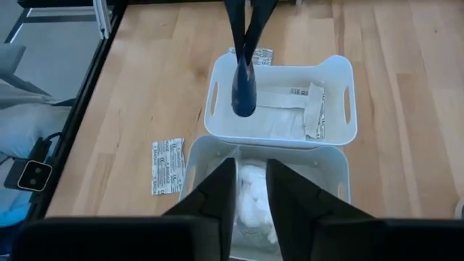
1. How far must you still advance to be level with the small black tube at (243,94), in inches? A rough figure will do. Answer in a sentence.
The small black tube at (243,94) lies ahead of the gripper tips, along the gripper axis, by 6 in.
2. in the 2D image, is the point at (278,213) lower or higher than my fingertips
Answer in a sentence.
The point at (278,213) is lower in the 2D image.
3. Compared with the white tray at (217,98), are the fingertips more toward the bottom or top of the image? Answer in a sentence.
The fingertips are closer to the bottom edge than the white tray at (217,98).
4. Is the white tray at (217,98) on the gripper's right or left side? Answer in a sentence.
With respect to the fingers, the white tray at (217,98) is located on the left.
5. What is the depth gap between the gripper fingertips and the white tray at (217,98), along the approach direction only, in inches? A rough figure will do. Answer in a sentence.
The fingertips would draw level with the white tray at (217,98) after a forward move of 11 in.
